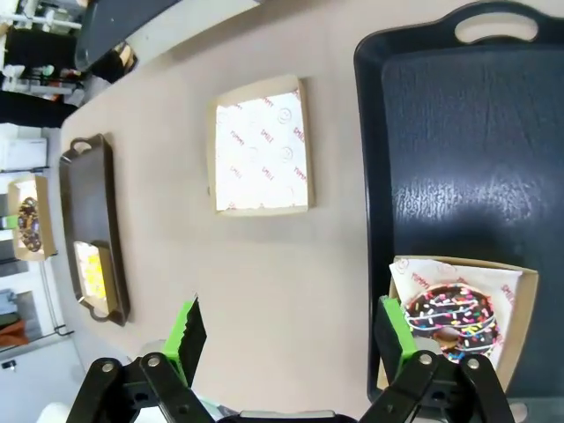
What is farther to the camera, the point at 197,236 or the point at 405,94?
the point at 197,236

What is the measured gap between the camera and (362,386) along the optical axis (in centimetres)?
33.4

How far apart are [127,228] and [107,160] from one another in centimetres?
13.6

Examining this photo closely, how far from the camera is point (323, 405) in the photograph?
14.36 inches

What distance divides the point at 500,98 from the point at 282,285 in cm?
30.7

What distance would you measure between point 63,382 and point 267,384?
13.714 ft

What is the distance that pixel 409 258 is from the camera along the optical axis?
0.851 ft

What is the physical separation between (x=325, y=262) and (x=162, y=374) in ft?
0.883

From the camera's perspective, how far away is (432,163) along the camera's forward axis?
10.56 inches

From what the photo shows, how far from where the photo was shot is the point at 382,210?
11.37 inches

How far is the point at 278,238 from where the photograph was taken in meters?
0.369

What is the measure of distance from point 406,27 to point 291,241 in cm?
25.5

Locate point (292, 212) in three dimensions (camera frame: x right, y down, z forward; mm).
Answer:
(6, -6, 344)

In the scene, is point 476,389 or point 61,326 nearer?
point 476,389

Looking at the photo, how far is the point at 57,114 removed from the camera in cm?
202.6

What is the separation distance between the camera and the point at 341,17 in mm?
293

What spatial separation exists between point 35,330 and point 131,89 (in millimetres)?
3933

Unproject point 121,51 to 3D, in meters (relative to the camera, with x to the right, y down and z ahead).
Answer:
(-1.191, -1.205, 1.872)

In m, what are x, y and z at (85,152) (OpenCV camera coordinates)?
(-0.456, -0.149, 0.615)

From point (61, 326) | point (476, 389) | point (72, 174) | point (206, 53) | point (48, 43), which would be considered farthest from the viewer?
point (61, 326)

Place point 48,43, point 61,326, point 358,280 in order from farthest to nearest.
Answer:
1. point 61,326
2. point 48,43
3. point 358,280

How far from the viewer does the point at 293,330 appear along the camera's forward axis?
0.374m

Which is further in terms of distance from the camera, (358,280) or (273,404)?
(273,404)
